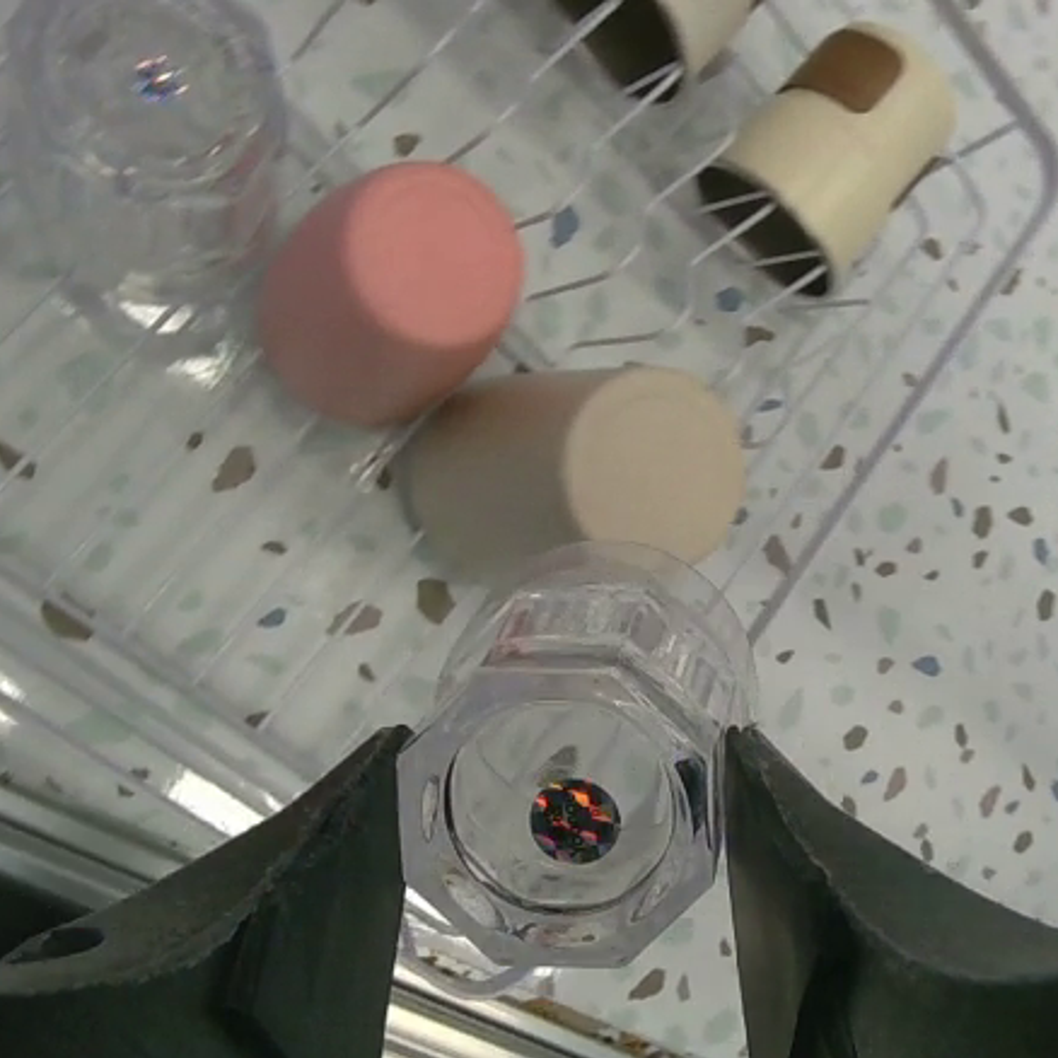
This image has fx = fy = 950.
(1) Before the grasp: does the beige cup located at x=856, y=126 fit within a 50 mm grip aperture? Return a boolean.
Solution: false
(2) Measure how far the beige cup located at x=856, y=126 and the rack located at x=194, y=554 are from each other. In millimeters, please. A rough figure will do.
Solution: 299
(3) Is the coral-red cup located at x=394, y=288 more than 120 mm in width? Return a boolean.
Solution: false
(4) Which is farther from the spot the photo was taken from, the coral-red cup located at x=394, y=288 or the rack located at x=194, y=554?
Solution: rack
